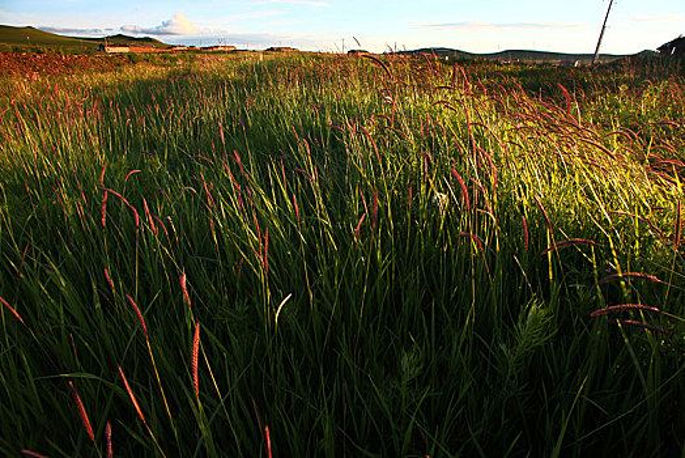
### How long is the reddish grass stalk located at column 195, row 359 please in m?
0.110 metres.

### How far does the reddish grass stalk located at column 195, row 359 lie from the point of view of this shot in m?
0.660 metres.

